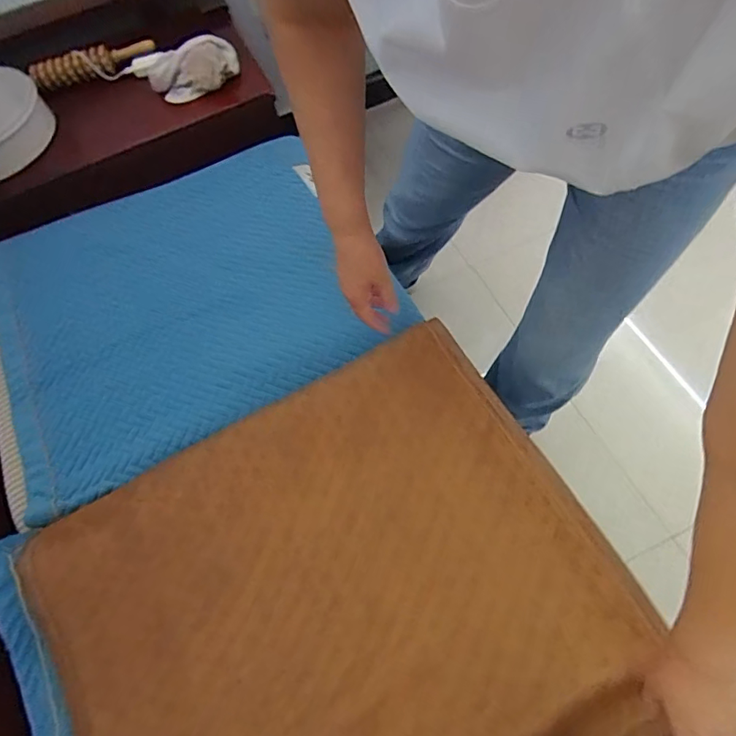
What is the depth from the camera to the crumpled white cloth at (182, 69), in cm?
103.5
